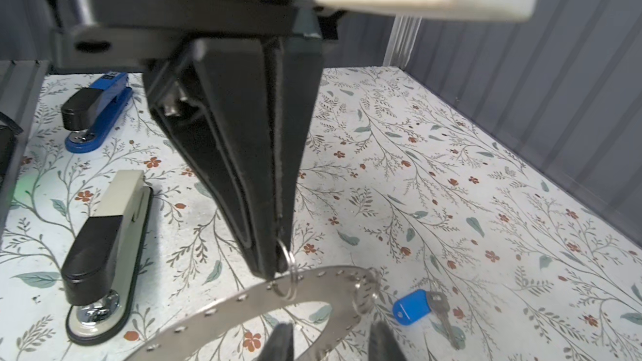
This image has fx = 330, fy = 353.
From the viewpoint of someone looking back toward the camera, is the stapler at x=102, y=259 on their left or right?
right
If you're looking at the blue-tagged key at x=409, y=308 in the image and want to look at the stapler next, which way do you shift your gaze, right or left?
left
